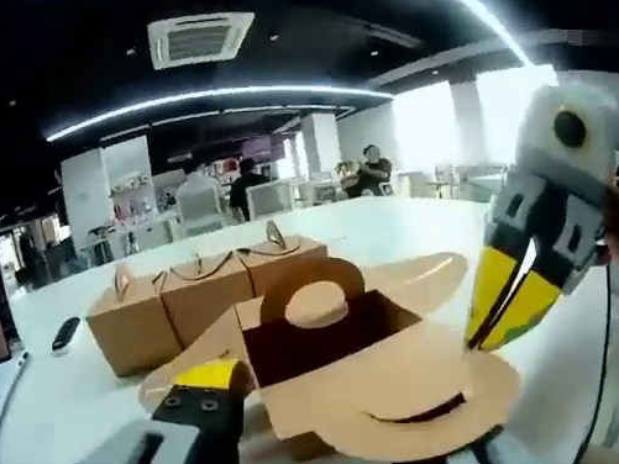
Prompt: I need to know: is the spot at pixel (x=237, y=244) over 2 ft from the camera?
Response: Yes.

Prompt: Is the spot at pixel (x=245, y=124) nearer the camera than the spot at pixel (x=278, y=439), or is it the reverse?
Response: It looks like the spot at pixel (x=278, y=439) is nearer.

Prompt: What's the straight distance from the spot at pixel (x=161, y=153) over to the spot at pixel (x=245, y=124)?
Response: Close to 6 ft.

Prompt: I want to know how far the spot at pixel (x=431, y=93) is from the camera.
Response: Roughly 13 ft.

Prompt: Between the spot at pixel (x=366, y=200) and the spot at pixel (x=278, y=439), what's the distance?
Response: About 4 ft.

